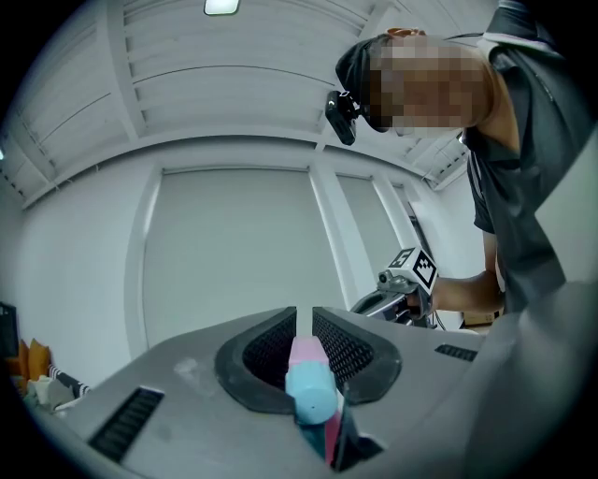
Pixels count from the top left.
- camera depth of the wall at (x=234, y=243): 0.99 m
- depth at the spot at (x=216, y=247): 0.94 m
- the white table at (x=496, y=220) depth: No white table in this image
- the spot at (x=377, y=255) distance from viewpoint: 1.32 m
